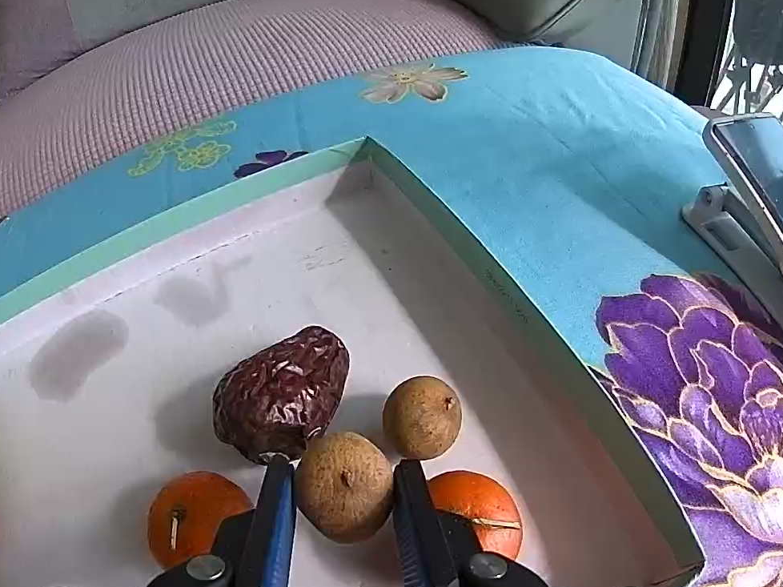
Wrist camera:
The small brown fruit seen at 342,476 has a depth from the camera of 10.9 centimeters.
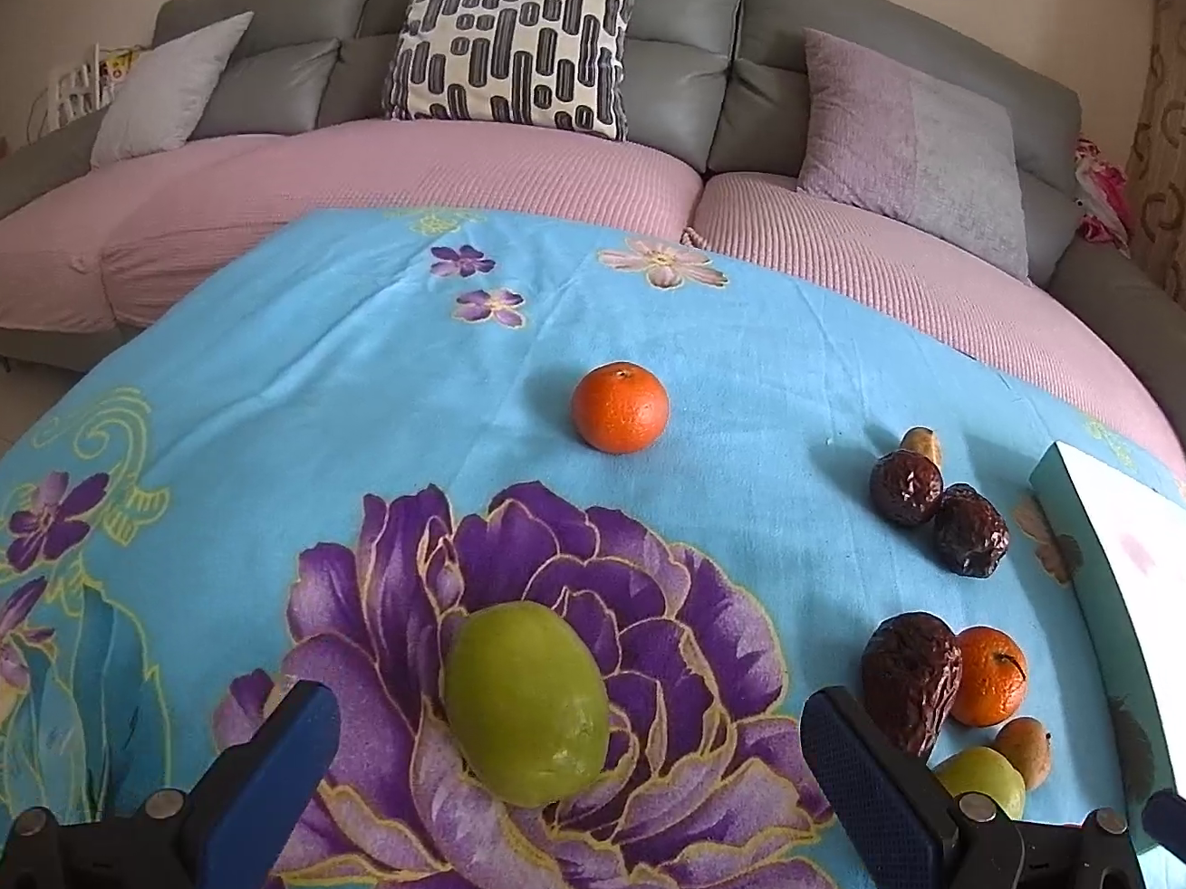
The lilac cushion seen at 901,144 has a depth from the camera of 54.9 centimeters.
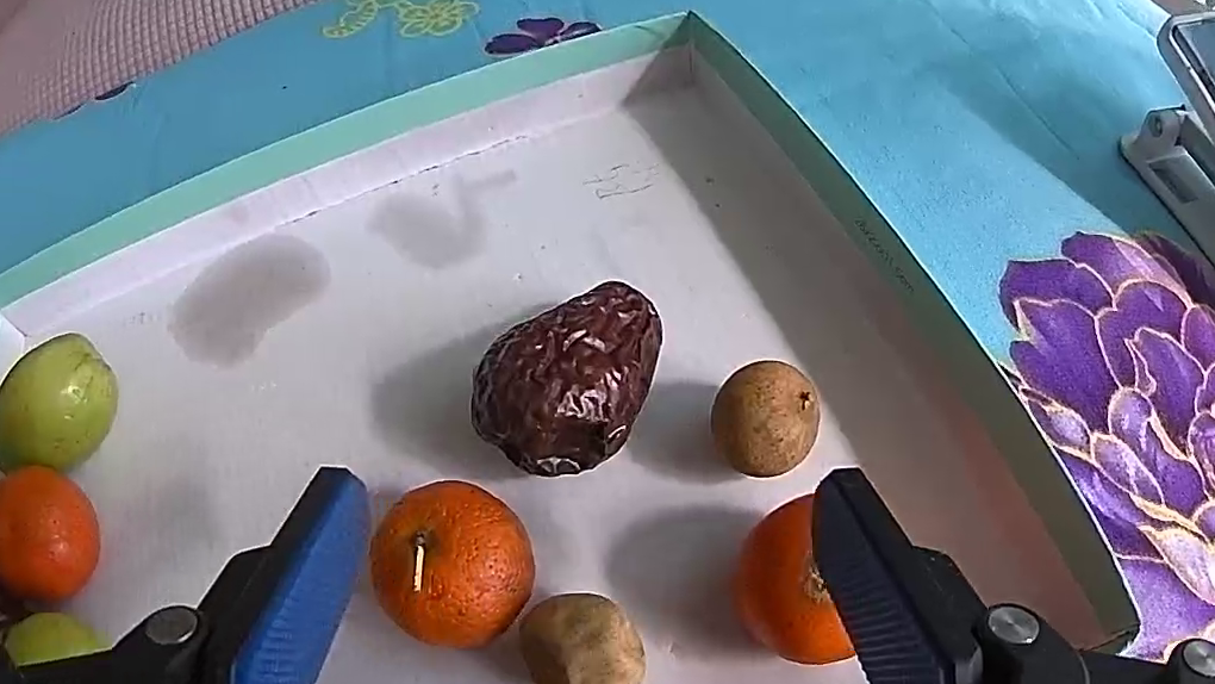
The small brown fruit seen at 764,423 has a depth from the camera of 15.3 centimeters.
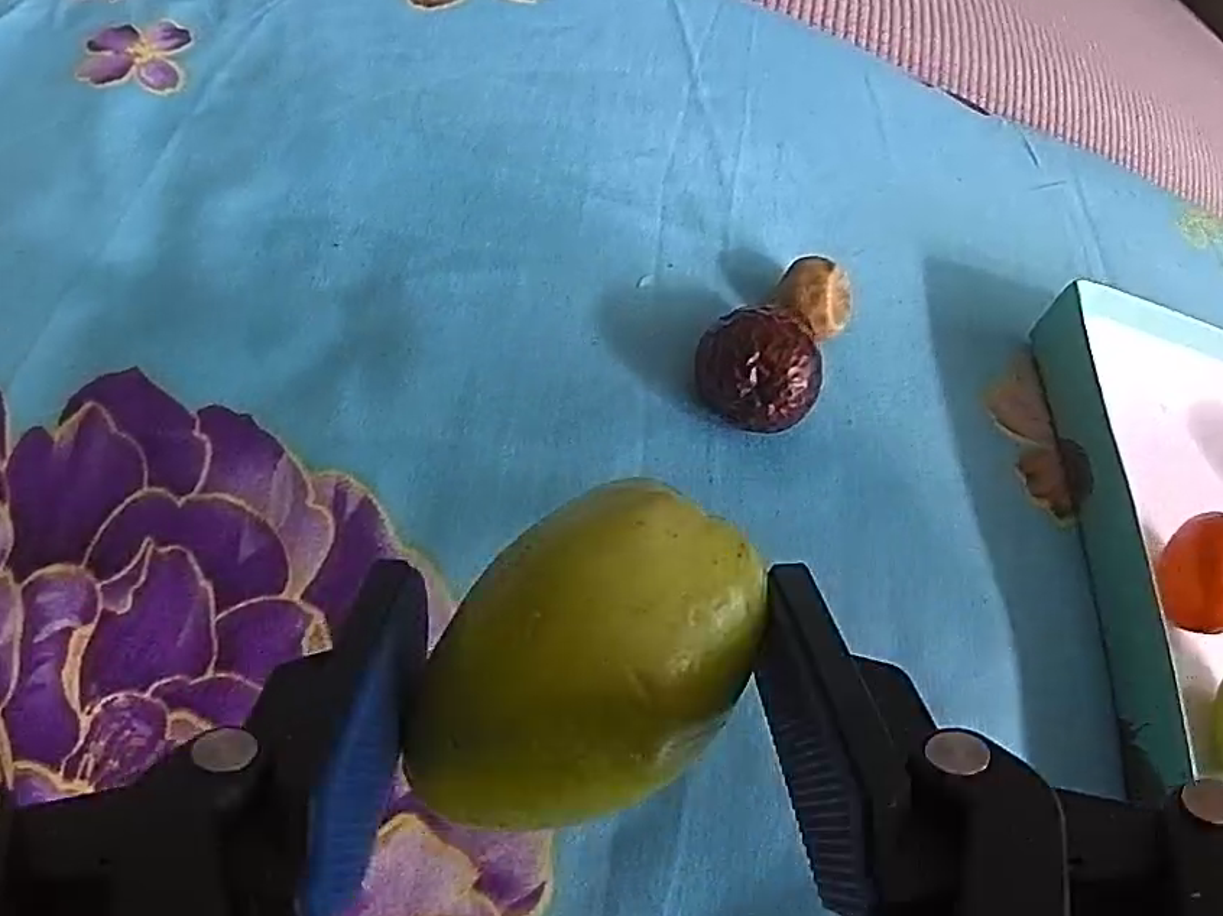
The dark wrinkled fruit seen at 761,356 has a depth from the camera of 22.2 centimeters.
